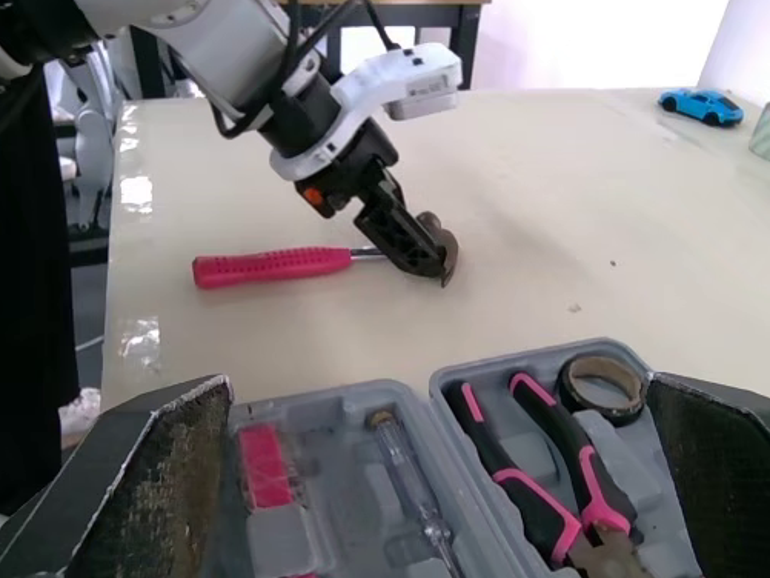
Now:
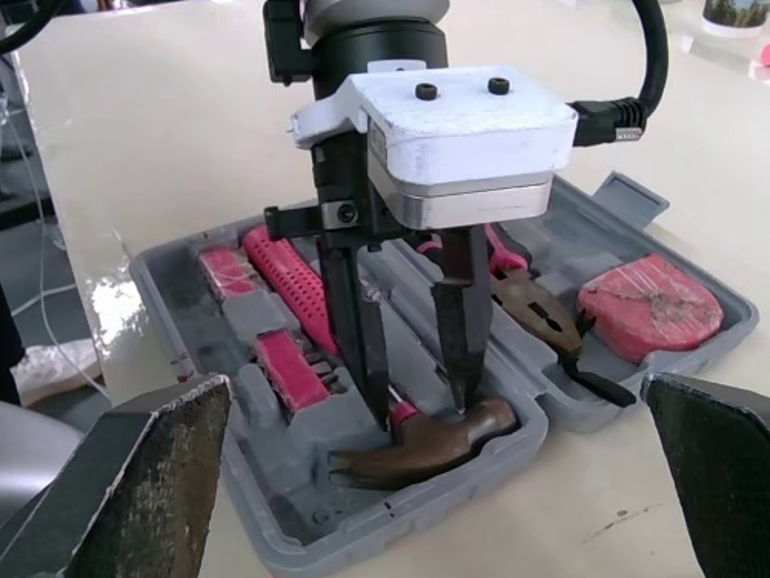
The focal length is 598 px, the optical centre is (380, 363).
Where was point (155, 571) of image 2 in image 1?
on the gripper
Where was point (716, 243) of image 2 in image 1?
out of view
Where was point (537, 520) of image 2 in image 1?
out of view
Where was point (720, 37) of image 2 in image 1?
out of view
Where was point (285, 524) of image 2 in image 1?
out of view
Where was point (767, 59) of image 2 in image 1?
out of view
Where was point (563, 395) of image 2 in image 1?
out of view
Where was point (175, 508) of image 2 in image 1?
on the gripper
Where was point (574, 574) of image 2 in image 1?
out of view
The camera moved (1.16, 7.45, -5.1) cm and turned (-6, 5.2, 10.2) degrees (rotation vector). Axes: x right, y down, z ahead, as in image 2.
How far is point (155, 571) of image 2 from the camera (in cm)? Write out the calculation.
Same point in image 1: it moves with the camera, so can't triangulate
Estimated depth ≈ 7.0 cm
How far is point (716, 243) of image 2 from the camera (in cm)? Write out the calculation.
Same point in image 1: out of view, so can't triangulate
Estimated depth ≈ 33.5 cm
